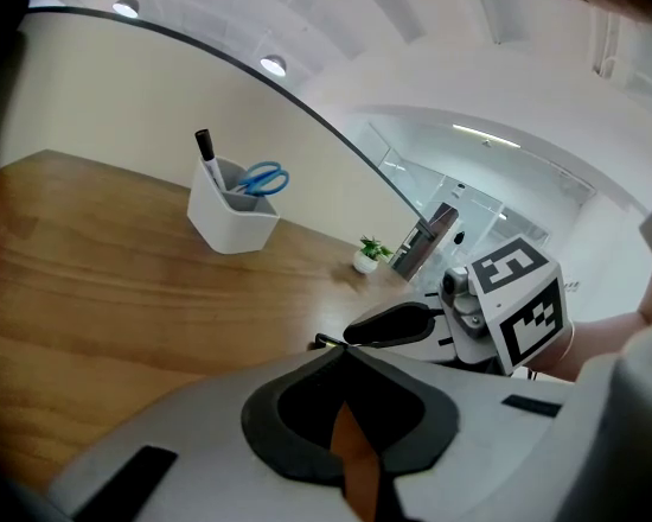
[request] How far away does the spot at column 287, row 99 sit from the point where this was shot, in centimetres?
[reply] 30.7 cm
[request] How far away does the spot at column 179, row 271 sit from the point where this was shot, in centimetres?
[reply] 15.4 cm
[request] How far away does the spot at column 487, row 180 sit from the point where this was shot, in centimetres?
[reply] 222.9 cm
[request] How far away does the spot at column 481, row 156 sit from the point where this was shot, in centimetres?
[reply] 227.3 cm
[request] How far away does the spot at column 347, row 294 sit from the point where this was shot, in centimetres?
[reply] 30.0 cm
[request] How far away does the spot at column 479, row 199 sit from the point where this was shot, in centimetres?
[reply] 239.9 cm
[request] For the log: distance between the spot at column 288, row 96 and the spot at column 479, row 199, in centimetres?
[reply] 354.8 cm
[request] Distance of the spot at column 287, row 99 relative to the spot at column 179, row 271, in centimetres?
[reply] 39.5 cm
